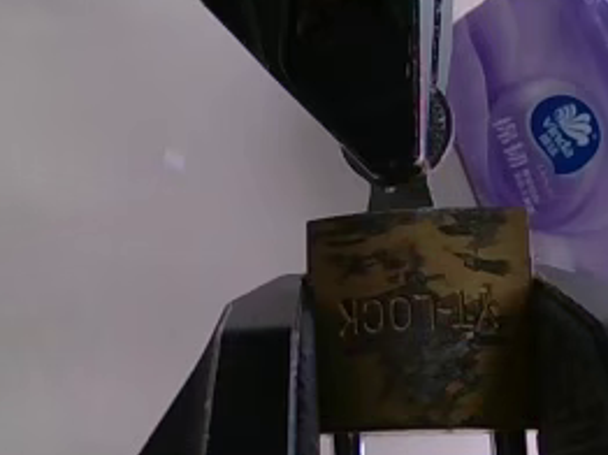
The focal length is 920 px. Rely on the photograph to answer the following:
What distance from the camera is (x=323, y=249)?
0.096 metres

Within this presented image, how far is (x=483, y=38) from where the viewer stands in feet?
1.056

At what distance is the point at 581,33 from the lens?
0.968 feet

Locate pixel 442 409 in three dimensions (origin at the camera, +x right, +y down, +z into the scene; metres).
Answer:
(0.014, 0.018, 0.090)

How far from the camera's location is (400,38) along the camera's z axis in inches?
3.94

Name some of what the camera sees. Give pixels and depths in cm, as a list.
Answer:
- thin key (400, 182): 11.7 cm
- brass padlock (421, 319): 9.3 cm

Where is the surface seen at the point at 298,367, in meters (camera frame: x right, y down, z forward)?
(0.000, 0.012, 0.079)

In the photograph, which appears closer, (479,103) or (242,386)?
(242,386)

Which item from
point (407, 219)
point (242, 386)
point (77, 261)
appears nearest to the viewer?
point (242, 386)

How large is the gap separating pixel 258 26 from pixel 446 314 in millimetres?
40

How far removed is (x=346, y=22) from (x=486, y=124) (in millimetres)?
226

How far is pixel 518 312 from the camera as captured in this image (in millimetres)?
95

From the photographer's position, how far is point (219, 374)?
0.077 m

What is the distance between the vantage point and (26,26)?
223mm

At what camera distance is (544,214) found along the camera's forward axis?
0.986ft

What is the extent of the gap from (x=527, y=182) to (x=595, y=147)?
0.025 m

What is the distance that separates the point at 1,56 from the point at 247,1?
0.128m

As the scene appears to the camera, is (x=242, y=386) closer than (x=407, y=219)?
Yes
